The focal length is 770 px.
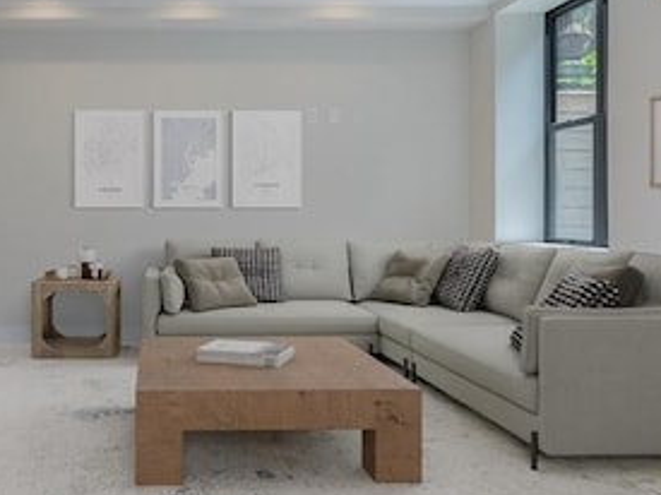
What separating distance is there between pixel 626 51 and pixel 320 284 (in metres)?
2.60

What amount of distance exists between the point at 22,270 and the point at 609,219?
14.0 ft

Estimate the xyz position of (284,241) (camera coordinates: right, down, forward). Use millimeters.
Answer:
(-371, -49, 5981)

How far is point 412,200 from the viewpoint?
20.9 feet

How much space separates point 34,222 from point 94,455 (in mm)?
3207

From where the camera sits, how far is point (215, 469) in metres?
3.11

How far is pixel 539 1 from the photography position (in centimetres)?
559

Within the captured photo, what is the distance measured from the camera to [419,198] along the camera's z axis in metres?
6.37

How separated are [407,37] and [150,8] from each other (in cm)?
208

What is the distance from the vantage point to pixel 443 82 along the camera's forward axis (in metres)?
6.36

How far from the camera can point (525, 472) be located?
3223 millimetres

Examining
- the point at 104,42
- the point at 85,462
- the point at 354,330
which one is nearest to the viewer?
the point at 85,462

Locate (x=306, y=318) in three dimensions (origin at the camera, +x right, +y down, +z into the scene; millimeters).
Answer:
(-168, 455, 4961)

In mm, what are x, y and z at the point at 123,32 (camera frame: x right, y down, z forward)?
(-1665, -1727, 5989)

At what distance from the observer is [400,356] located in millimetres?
4815

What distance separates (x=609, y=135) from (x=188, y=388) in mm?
2949

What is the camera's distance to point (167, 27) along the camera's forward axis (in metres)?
5.98

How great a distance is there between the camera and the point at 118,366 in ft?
17.0

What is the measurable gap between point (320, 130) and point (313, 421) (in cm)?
370

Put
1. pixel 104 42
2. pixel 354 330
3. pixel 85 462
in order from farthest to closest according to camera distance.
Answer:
pixel 104 42 > pixel 354 330 > pixel 85 462

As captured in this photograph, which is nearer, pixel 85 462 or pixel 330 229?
pixel 85 462

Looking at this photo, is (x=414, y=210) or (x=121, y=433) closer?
(x=121, y=433)

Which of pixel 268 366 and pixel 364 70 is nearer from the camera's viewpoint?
pixel 268 366
